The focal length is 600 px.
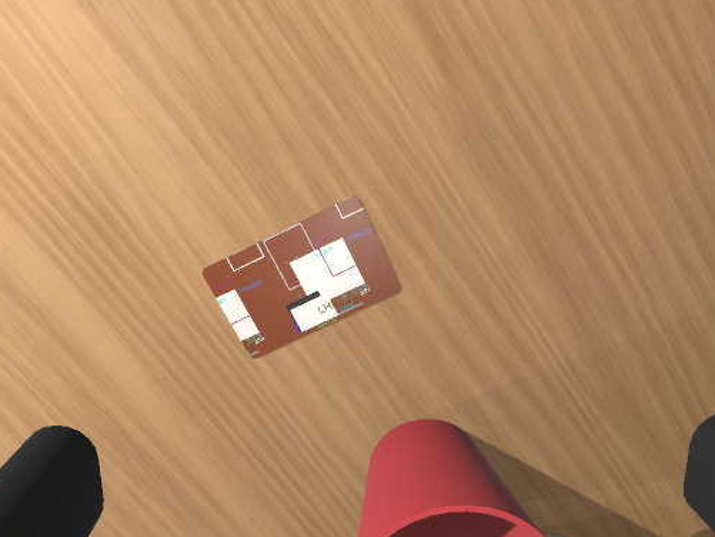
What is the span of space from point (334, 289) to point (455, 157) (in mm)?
87

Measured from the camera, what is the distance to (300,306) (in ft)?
0.987

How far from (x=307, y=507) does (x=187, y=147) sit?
0.678 feet

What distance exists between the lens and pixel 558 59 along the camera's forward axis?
274 mm

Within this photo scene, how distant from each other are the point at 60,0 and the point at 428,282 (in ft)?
0.689

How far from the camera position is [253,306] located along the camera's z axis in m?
0.300

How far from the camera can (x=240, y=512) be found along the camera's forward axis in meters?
0.335

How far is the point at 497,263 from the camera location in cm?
30.0

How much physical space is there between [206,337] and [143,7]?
156mm

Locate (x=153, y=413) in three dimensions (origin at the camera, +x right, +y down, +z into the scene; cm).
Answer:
(-10.9, 7.7, 31.6)

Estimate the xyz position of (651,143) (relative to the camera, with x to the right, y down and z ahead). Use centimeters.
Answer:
(13.9, -5.9, 28.6)

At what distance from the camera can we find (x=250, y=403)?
1.037 ft

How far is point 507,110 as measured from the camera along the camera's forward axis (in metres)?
0.279

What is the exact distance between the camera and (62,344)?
0.993 feet

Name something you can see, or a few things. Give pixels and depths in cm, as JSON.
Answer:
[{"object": "card", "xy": [303, 277], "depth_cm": 29.7}]
